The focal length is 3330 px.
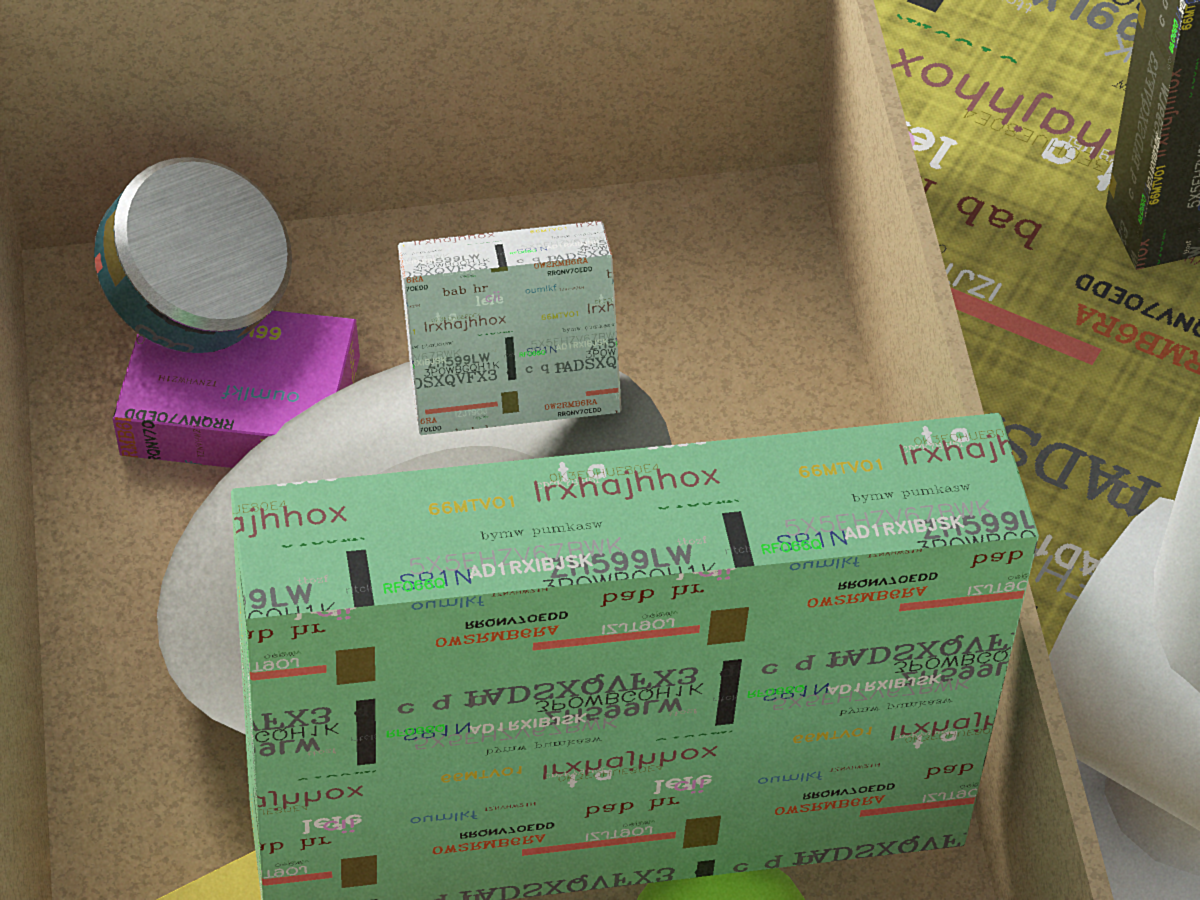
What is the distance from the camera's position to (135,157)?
1.551 meters

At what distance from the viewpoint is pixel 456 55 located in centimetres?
152.7

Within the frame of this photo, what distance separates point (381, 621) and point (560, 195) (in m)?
0.515

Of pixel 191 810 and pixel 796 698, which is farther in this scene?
pixel 191 810

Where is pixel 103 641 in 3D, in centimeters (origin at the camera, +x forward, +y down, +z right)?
(145.4, 8.4, -21.7)

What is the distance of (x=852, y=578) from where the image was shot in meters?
1.156

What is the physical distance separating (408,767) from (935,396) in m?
0.305

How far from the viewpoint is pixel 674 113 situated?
1.579 metres

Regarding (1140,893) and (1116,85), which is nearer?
(1140,893)

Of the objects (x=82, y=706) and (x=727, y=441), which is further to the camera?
(x=82, y=706)

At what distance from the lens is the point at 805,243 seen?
158.9cm

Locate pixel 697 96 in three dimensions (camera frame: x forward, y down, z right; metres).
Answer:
(1.572, -0.167, 0.046)

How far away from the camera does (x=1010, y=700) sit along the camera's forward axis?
1.292m

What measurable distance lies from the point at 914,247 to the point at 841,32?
0.527ft

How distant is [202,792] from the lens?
140.7 cm

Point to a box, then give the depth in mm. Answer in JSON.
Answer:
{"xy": [231, 389], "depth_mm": 1502}

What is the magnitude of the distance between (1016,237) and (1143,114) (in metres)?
0.101

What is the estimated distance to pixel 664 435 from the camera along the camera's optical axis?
139.4 centimetres
